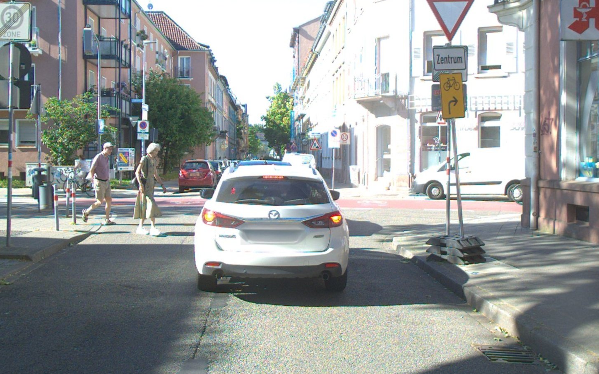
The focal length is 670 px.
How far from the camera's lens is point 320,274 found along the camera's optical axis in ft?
23.9

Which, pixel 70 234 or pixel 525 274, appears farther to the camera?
pixel 70 234

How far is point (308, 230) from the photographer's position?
7.26m

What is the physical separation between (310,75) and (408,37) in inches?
1697

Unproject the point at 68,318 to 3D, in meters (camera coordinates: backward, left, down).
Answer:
(-6.64, 2.29, 1.25)

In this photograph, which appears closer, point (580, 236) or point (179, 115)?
point (580, 236)

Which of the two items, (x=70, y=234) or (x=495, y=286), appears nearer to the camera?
(x=495, y=286)

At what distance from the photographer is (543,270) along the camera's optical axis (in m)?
8.39

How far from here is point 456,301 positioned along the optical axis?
25.1ft

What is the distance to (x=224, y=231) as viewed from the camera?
723 cm

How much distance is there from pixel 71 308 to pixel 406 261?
5.37 metres

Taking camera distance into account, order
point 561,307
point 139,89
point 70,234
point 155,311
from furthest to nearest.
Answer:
point 139,89 → point 70,234 → point 155,311 → point 561,307

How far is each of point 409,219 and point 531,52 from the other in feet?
18.4

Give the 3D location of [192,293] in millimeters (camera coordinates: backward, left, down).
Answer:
(-7759, 1236, 1175)

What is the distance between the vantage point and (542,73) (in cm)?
1254

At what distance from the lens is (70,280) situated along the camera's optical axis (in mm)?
8775

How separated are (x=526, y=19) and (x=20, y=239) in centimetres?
1031

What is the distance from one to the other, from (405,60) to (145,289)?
2489 cm

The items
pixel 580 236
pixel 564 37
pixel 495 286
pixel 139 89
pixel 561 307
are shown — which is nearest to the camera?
pixel 561 307

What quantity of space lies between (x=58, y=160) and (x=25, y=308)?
27336 mm

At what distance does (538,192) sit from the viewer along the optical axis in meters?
12.6

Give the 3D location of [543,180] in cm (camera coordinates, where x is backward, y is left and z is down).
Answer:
(-1241, -451, -12)

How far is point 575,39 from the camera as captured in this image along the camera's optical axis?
31.1 feet
